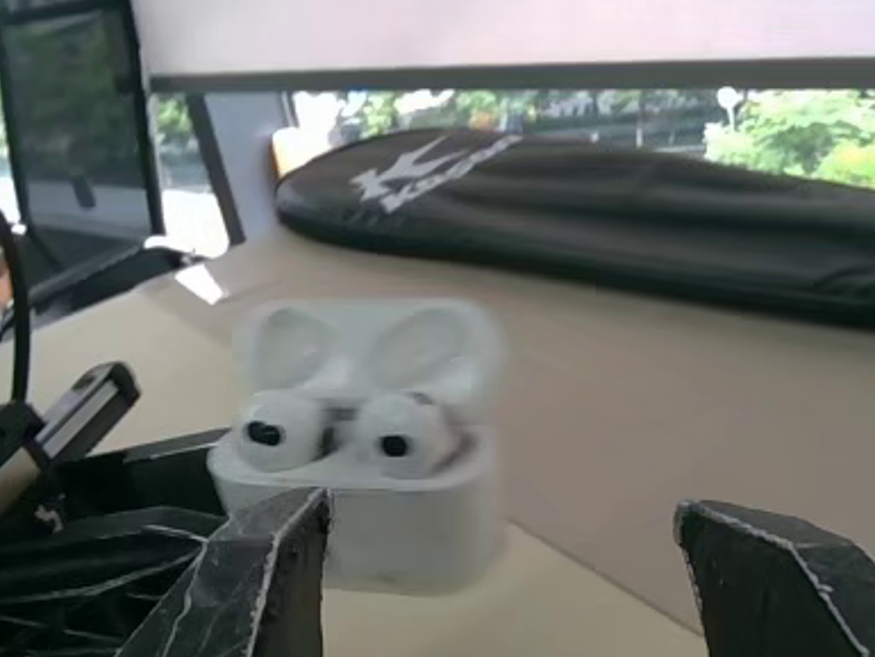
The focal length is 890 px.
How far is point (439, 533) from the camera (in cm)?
15.3
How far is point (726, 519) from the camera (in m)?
0.094
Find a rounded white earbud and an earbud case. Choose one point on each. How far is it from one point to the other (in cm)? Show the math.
Rounded white earbud: at (280, 435), depth ≈ 16.0 cm
Earbud case: at (417, 537), depth ≈ 15.4 cm
Difference in the image plane ≈ 3.0 cm
Depth difference = 16.0 - 15.4 = 0.6 cm
Distance = √(difference in the image plane² + depth difference²) = √(3.0² + 0.6²) = 3.1 cm
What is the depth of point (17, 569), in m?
0.173
